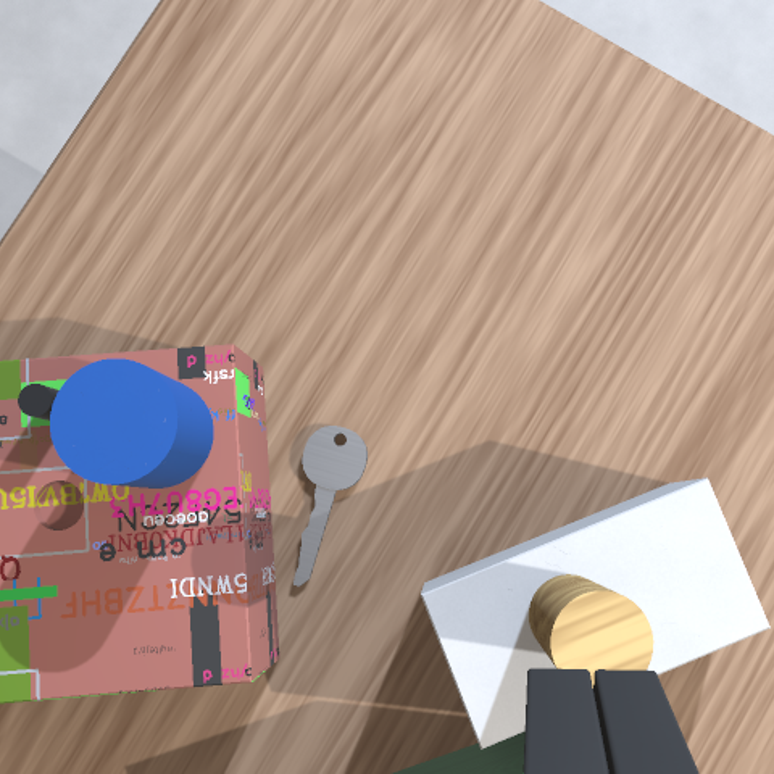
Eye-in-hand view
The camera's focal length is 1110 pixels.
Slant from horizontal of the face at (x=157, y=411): 0 degrees
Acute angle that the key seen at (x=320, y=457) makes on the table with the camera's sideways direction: 73 degrees
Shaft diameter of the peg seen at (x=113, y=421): 30 millimeters
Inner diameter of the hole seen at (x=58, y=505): 13 millimeters
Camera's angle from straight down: 7 degrees
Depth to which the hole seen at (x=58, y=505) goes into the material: 4 millimeters
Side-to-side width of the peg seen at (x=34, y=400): 8 millimeters
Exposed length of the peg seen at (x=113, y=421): 40 millimeters
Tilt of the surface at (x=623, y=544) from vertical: 90 degrees
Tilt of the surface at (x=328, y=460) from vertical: 90 degrees
